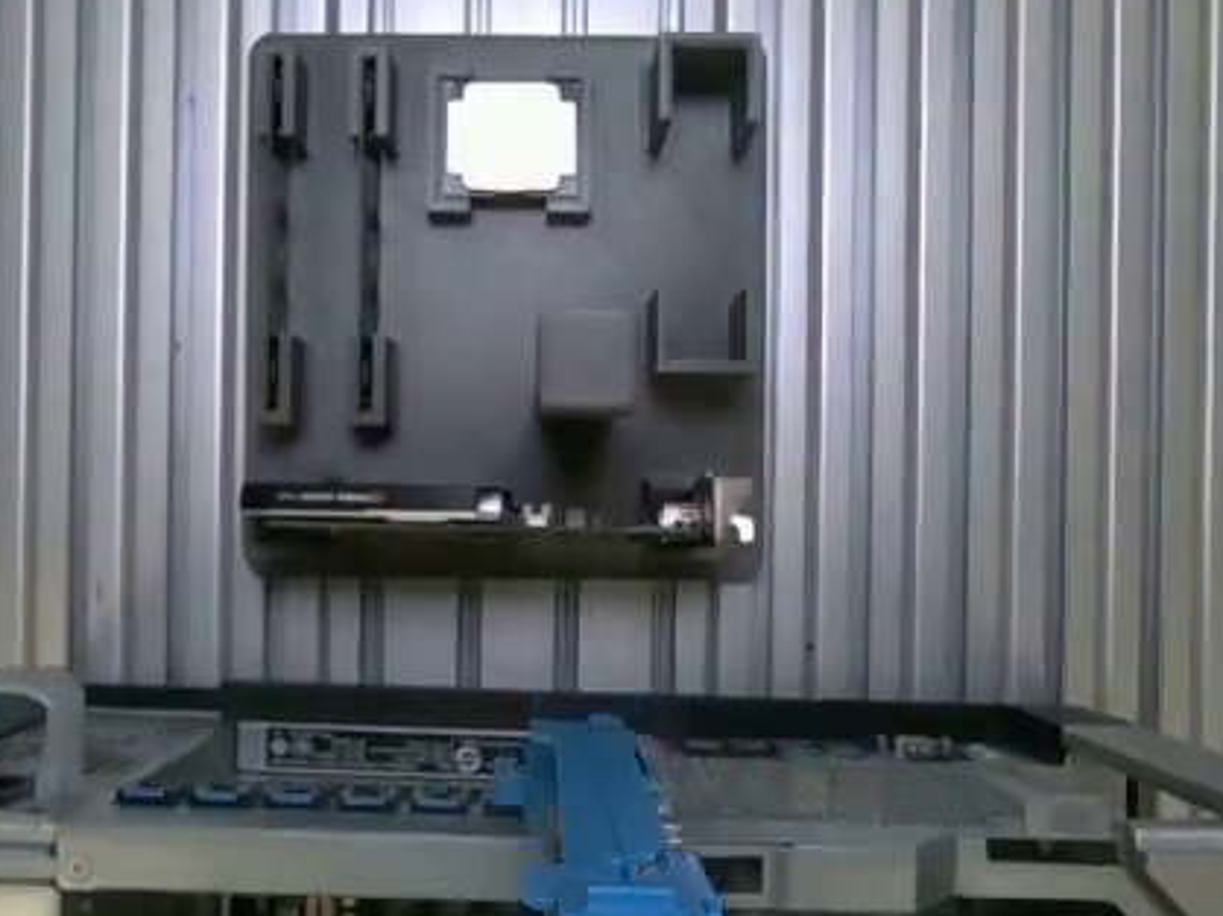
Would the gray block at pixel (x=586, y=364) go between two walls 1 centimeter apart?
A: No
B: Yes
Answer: A
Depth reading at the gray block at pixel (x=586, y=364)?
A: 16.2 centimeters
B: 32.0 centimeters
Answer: B
